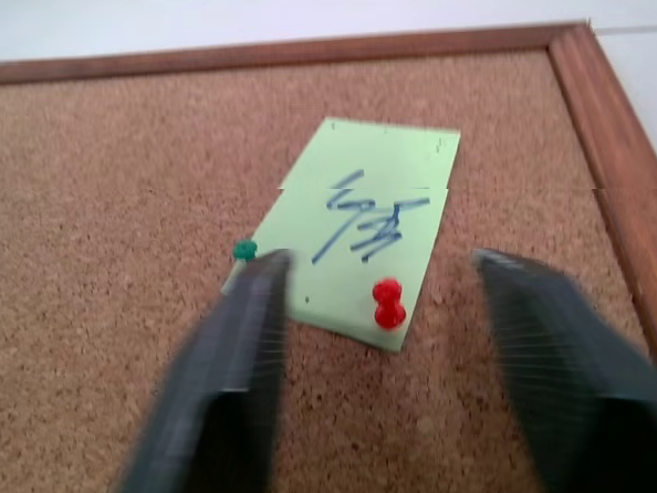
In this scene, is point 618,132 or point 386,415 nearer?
point 386,415

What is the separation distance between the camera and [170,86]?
0.19 metres

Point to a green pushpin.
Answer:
(246, 250)

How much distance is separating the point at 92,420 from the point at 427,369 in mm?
81

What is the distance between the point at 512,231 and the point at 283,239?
6.5 cm

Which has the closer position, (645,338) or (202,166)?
(645,338)

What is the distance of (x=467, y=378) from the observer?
100 millimetres

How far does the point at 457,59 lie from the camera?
0.580 ft

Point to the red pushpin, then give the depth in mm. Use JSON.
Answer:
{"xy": [387, 303], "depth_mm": 104}

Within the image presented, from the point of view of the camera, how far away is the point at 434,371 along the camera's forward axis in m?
0.10

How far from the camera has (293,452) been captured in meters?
0.10

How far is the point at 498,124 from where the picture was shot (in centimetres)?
15.0

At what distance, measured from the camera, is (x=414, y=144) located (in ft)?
0.49

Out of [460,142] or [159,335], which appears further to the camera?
[460,142]

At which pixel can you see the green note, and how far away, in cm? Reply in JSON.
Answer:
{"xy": [369, 233], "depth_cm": 12.8}

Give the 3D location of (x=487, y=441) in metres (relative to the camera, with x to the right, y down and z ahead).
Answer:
(0.033, 0.041, 0.092)

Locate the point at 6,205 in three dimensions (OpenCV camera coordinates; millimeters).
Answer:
(-117, -15, 154)

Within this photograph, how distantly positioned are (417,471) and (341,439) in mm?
17

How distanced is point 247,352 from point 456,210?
8.3 cm

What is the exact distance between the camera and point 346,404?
3.93 inches
